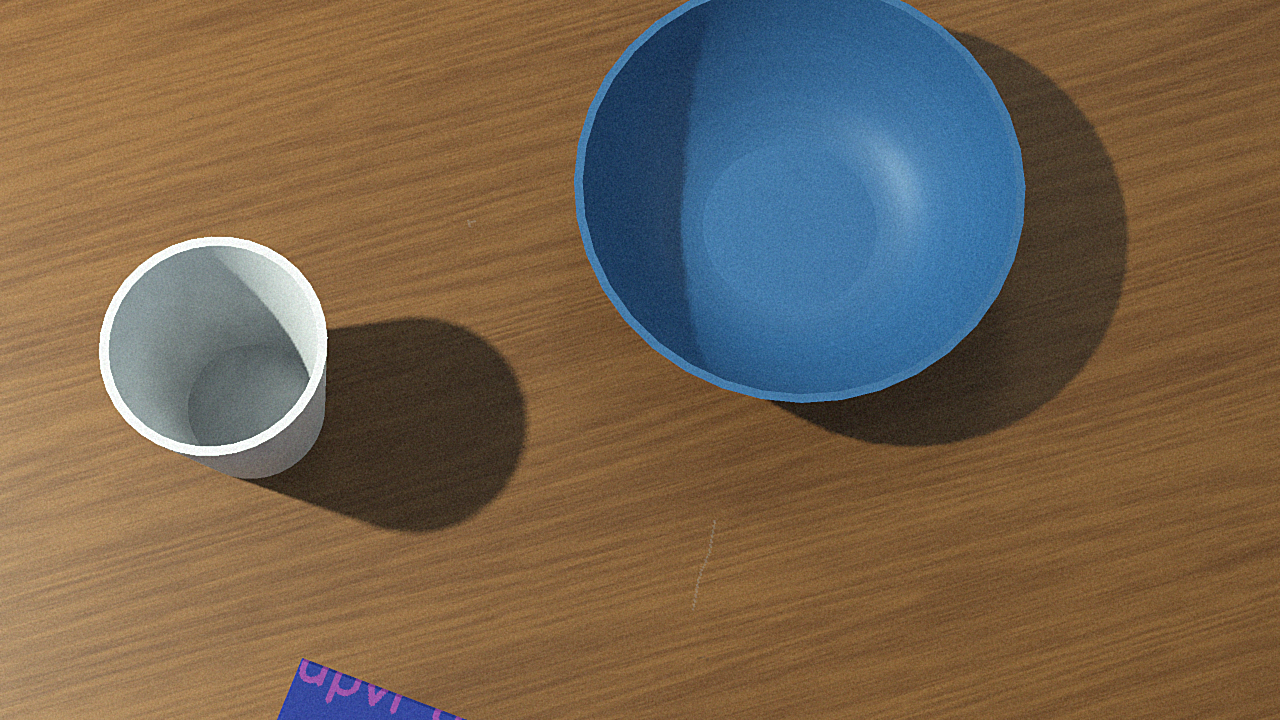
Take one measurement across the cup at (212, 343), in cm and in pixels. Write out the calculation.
Physical size ≈ 7.5 cm
Edge pixels: (209, 467), (216, 237)
Size in the image = √((216 − 209)² + (467 − 237)²) = 230 px
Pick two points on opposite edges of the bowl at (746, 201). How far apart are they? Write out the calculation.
Physical size ≈ 15.5 cm
Edge pixels: (575, 201), (1024, 201)
Size in the image = 1024 − 575 = 449 px
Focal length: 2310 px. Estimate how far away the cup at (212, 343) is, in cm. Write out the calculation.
Distance from the camera = focal length × physical size / size in the image = 2310 × 7.5 / 230 = 75.3 cm
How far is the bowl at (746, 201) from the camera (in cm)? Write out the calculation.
Distance from the camera = focal length × physical size / size in the image = 2310 × 15.5 / 449 = 79.7 cm
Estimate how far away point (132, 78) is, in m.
0.86
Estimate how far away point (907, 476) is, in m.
0.82
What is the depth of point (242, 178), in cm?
85.2
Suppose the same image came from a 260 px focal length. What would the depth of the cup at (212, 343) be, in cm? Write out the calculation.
Distance from the camera = focal length × physical size / size in the image = 260 × 7.5 / 230 = 8.5 cm
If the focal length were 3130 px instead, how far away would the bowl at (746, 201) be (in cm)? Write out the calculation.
Distance from the camera = focal length × physical size / size in the image = 3130 × 15.5 / 449 = 108.1 cm
